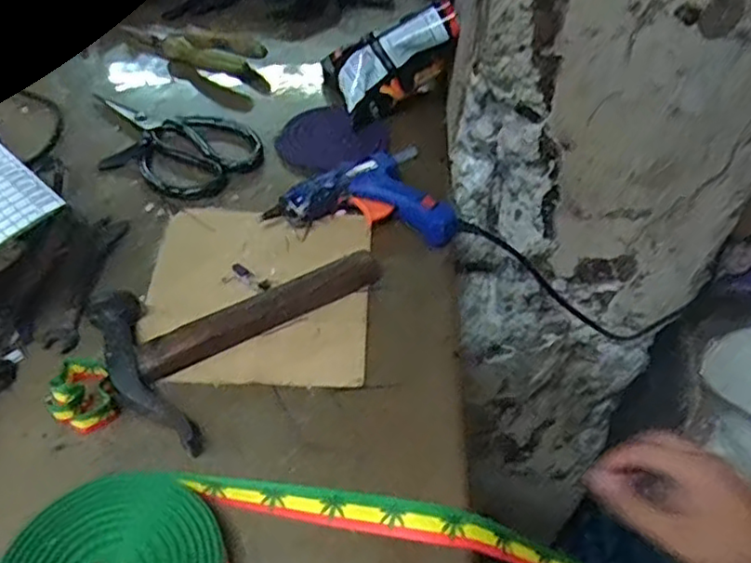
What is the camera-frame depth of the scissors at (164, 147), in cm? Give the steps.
Edges: (101, 104), (255, 132)
Real size across the view: about 13.3 cm
Size in the image = sqrt((255 - 101)^2 + (132 - 104)^2) = 157 px
Focal length: about 660 px
Distance = focal length * real size / size in the image = 660 * 13.3 / 157 = 55.9 cm
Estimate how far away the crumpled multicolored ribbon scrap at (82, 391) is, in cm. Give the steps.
Edges: (83, 358), (83, 434)
Real size across the view: about 4.5 cm
Size in the image = 434 - 358 = 76 px
Distance = focal length * real size / size in the image = 660 * 4.5 / 76 = 39.1 cm
